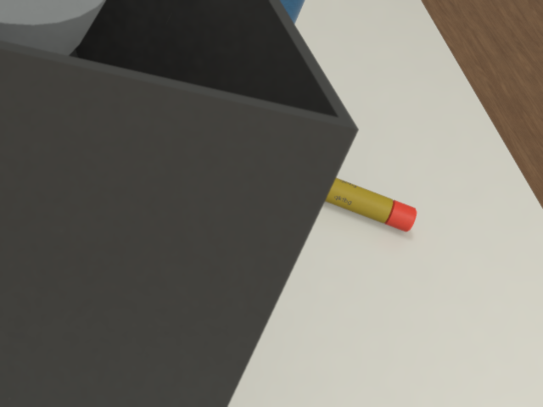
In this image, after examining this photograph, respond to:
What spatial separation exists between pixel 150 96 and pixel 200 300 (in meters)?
0.073

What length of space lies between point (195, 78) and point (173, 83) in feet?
0.434

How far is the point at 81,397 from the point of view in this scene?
422 mm

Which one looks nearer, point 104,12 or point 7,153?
point 7,153

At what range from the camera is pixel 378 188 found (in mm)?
658

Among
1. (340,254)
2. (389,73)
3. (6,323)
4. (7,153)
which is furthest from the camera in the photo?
(389,73)

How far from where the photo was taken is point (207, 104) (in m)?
0.376

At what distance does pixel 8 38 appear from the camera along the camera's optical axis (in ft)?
1.382

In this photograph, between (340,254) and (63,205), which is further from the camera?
(340,254)

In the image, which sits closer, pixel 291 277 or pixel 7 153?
pixel 7 153

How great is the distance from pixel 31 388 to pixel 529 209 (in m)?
0.357

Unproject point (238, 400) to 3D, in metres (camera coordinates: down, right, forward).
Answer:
(0.067, -0.011, 0.473)

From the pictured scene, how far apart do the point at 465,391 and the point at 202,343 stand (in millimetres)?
149

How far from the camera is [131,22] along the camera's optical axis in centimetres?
58.2

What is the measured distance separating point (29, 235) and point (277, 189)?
0.071 m

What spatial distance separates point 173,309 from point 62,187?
57 mm

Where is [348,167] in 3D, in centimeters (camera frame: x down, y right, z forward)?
(-1.7, 3.7, 66.5)

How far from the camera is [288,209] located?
403 millimetres

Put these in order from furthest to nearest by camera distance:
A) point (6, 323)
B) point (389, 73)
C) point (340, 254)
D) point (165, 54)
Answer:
point (389, 73), point (340, 254), point (165, 54), point (6, 323)

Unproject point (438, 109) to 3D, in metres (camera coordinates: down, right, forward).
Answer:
(-0.052, 0.093, 0.774)

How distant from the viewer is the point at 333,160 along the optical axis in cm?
39.8

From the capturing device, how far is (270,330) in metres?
0.517

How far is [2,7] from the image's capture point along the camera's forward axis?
1.374ft
